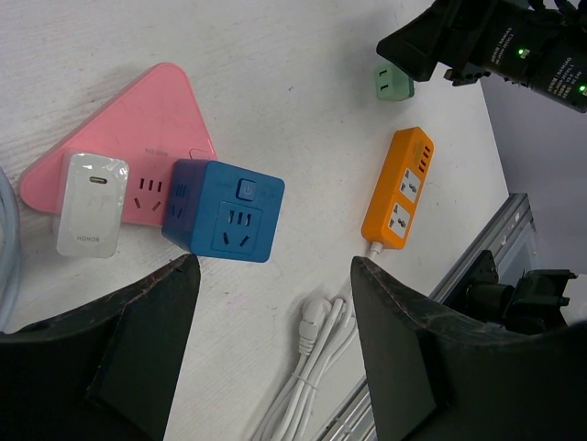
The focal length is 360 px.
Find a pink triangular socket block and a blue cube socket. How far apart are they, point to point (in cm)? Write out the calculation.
Pink triangular socket block: pixel (151, 126), depth ≈ 24.9 cm
Blue cube socket: pixel (223, 206), depth ≈ 22.3 cm
Offset in the image plane ≈ 7.9 cm
Depth offset = 24.9 − 22.3 = 2.6 cm
Straight-line distance = √(offset in the image plane² + depth offset²) = √(7.9² + 2.6²) = 8.3 cm
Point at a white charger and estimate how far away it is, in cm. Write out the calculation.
Location: (93, 184)
Edge pixels: (83, 256), (97, 155)
Apparent size = √((97 − 83)² + (256 − 155)²) = 102 px
True size ≈ 5.4 cm
Distance = focal length × true size ÷ apparent size = 360 × 5.4 ÷ 102 = 19.1 cm
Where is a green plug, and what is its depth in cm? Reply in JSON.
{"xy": [394, 84], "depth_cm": 44.6}
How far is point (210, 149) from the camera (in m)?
0.277
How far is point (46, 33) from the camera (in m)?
0.248
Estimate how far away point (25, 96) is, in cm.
24.1
